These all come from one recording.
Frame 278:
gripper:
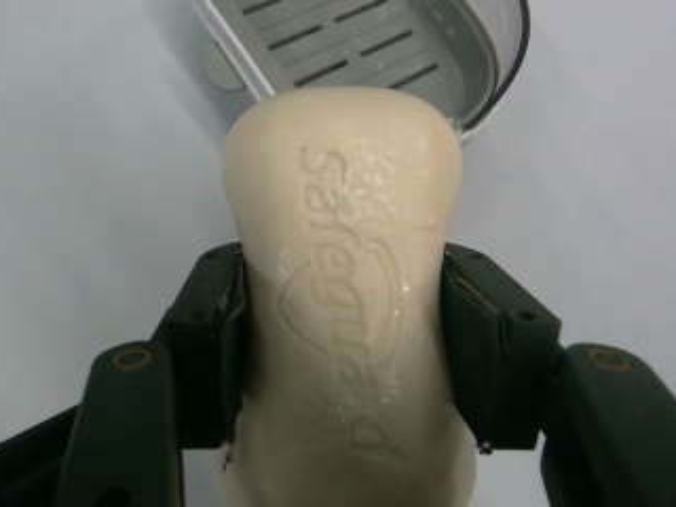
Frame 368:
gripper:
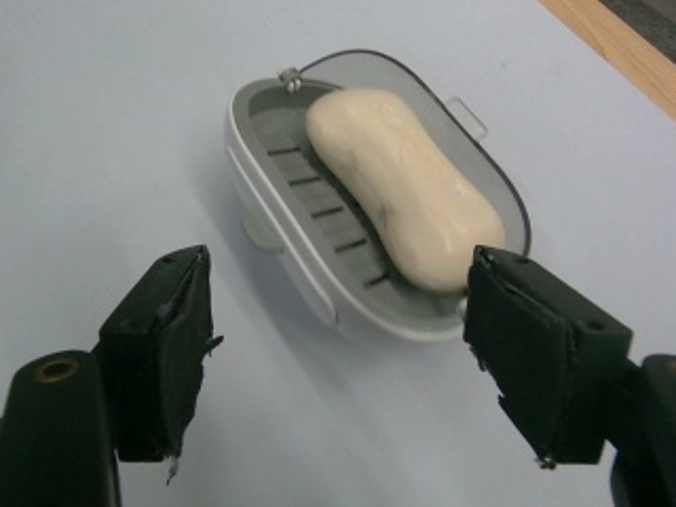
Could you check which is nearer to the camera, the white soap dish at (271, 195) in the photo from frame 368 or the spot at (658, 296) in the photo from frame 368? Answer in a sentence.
That would be the white soap dish at (271, 195) in the photo from frame 368.
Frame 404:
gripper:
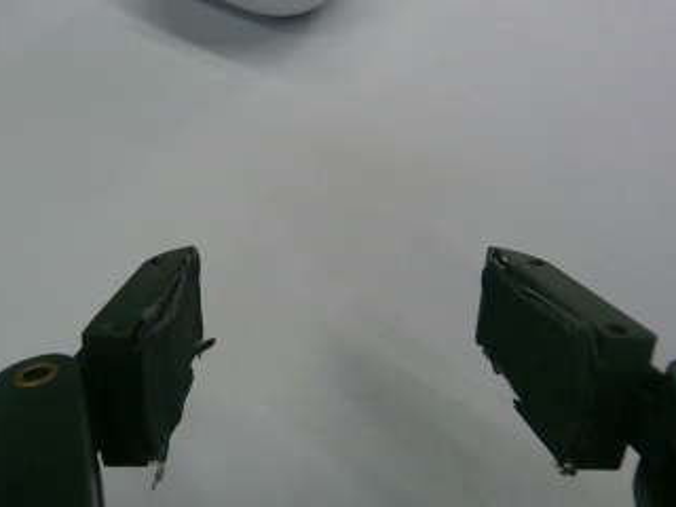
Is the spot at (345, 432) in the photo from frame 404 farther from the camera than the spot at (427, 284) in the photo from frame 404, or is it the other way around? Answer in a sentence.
The spot at (427, 284) in the photo from frame 404 is farther.
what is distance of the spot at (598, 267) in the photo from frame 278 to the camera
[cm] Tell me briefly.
19.5 cm or so.
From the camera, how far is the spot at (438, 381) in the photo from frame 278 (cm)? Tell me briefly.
Maybe 8.6 cm.
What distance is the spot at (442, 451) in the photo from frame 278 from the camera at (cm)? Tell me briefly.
Maybe 8.5 cm.
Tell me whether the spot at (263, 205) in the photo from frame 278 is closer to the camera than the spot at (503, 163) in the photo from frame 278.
yep
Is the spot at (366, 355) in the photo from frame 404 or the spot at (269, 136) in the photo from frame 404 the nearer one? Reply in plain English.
Going with the spot at (366, 355) in the photo from frame 404.
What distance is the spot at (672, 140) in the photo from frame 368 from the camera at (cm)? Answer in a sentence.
The depth is 26.5 cm.
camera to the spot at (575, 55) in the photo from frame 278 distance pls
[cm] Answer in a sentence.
That's 20.7 cm.
